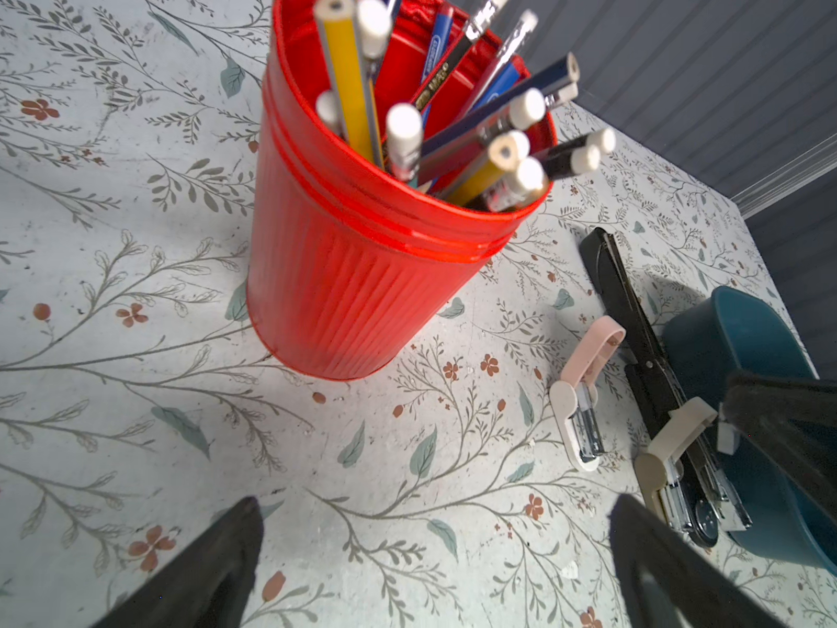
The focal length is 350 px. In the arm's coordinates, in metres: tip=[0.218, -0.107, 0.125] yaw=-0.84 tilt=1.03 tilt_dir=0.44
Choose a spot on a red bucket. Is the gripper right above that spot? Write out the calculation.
Red bucket: at (363, 256)
Where the gripper would land: (334, 519)
Error right in the picture ≈ -0.027 m, ignoring height (the point only appears right of the landing spot because of the viewpoint)
Error up in the picture ≈ 0.067 m
Picture right, in the arm's axes = (cos(yaw), sin(yaw)) = (cos(-0.84), sin(-0.84)) = (0.667, -0.745)
Picture up, in the arm's axes = (-sin(yaw), cos(yaw)) = (0.745, 0.667)
Move = error right * picture right + error up * picture up = -0.027 * (0.667, -0.745) + 0.067 * (0.745, 0.667) = (0.032, 0.065) m
New position = tip + move = (0.218, -0.107) + (0.032, 0.065) = (0.250, -0.042) m
Distance to move = sqrt(0.032^2 + 0.065^2) = 0.072 m
Lined up (within 0.02 m)? 0.072 >= 0.02, so no
